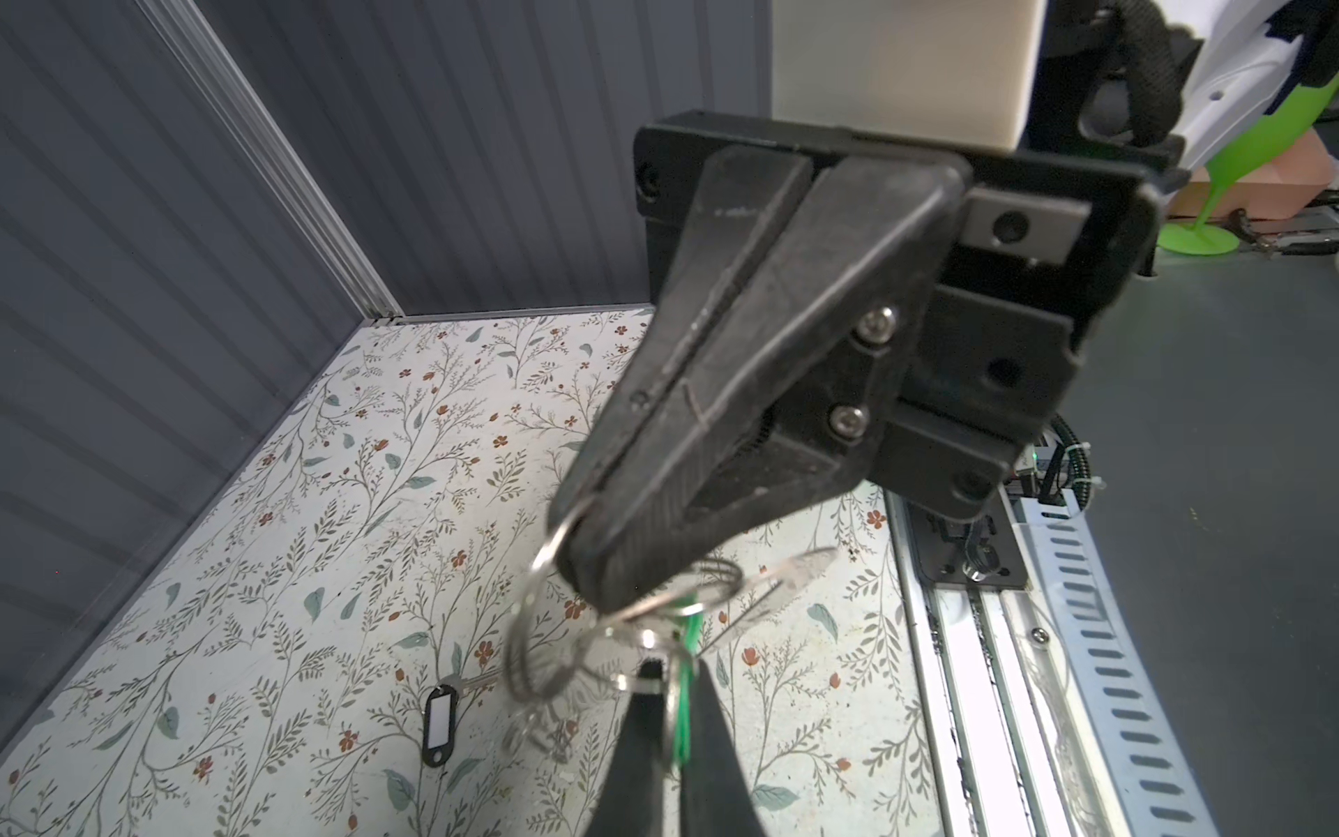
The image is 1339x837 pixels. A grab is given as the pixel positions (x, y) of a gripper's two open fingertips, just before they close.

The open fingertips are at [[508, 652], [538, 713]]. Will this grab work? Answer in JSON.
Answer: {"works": false, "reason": "finger_hits_object"}

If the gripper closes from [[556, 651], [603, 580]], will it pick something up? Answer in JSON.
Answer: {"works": false, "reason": "misses"}

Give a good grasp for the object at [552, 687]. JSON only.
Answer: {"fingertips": [[492, 702], [607, 655]]}

